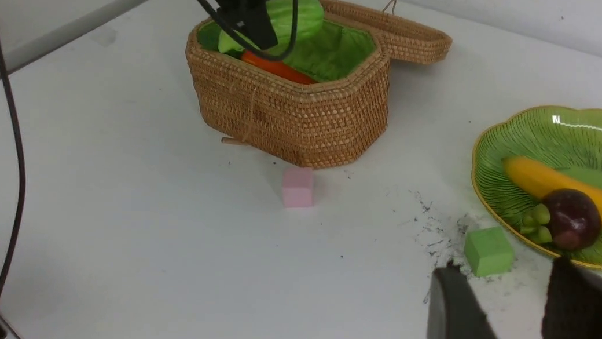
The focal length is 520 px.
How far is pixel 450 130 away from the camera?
0.720 metres

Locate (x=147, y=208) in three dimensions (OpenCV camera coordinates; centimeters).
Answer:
(-19.3, 4.9, 66.1)

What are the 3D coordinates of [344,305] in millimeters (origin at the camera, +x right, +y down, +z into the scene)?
(45, 139, 535)

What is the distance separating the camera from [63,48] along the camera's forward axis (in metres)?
0.979

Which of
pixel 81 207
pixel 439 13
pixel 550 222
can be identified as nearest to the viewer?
pixel 550 222

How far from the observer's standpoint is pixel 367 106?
640mm

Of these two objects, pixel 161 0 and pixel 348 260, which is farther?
pixel 161 0

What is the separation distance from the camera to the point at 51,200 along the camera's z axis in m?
0.689

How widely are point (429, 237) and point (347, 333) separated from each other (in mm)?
151

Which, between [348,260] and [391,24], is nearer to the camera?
[348,260]

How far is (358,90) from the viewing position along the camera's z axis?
0.602m

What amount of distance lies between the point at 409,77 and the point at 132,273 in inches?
19.61

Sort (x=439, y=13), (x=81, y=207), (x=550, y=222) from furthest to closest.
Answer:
(x=439, y=13) → (x=81, y=207) → (x=550, y=222)

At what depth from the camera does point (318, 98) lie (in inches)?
23.18

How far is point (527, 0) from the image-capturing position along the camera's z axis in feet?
2.799

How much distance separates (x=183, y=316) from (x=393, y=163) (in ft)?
1.057

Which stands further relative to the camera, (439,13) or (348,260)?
(439,13)

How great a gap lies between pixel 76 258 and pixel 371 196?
35.7 centimetres

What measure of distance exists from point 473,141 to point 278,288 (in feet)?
1.095

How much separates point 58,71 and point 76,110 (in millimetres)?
134

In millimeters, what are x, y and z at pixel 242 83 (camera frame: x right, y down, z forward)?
(-72, -105, 643)

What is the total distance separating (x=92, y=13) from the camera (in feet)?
3.372

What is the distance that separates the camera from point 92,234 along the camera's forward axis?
63.9 cm
